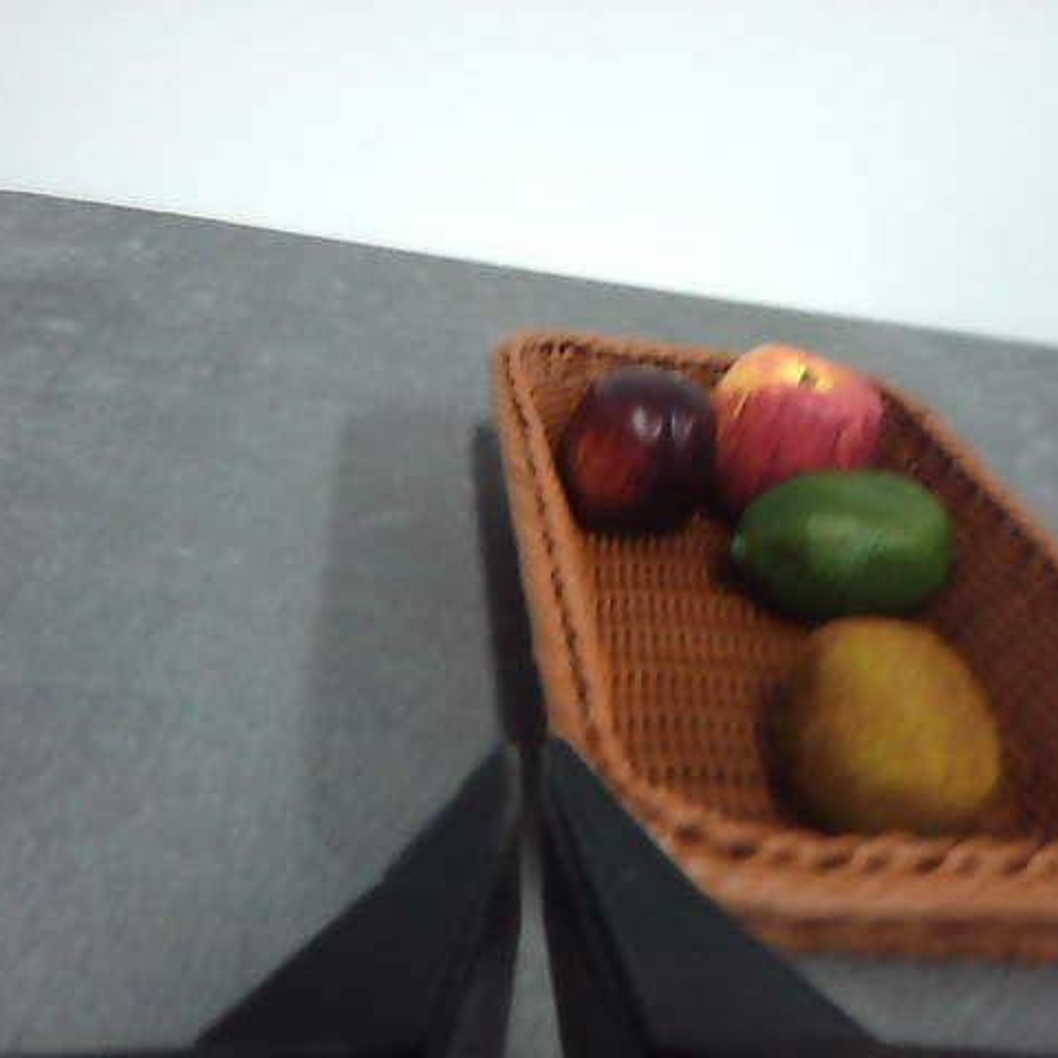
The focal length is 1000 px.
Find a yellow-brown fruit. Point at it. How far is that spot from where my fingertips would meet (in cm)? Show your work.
Where the fingertips would meet: at (541, 770), depth ≈ 12.3 cm
Yellow-brown fruit: at (889, 726), depth ≈ 26.3 cm
Ahead = object depth - fingertip depth = 26.3 - 12.3 = 14.0 cm
Right of the fingertips ≈ 9.2 cm
Down from the fingertips ≈ 2.2 cm
Straight-line distance = √(ahead² + right² + down²) = √(14.0² + 9.2² + 2.2²) = 16.9 cm
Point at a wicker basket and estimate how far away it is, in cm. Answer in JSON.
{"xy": [571, 640], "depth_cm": 25.2}
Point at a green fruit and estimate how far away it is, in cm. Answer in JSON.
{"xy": [843, 543], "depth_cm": 34.8}
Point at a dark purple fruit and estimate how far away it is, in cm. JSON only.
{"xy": [638, 448], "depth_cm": 37.5}
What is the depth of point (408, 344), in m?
0.563
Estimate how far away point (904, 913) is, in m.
0.213
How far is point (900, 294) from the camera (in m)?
0.765
